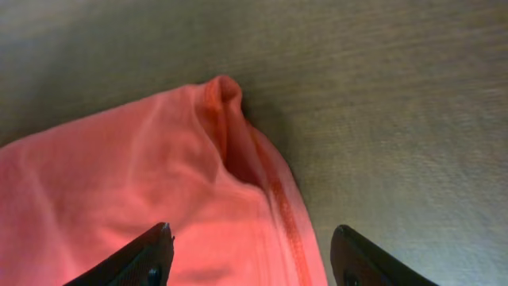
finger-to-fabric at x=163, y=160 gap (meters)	0.10
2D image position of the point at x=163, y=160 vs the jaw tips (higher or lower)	higher
